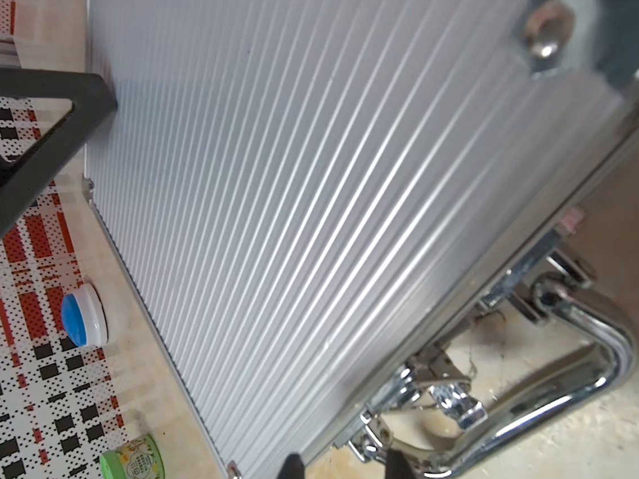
Tell me the distance from the viewpoint to point x=169, y=206.
a. 0.158 metres b. 0.084 metres
a. 0.158 metres
Estimate how far from the lens point x=162, y=81 is.
a. 0.146 metres b. 0.070 metres c. 0.209 metres d. 0.101 metres
a. 0.146 metres
how far is point x=82, y=462 from point x=115, y=226 in real life
a. 0.572 metres b. 1.081 metres
a. 0.572 metres
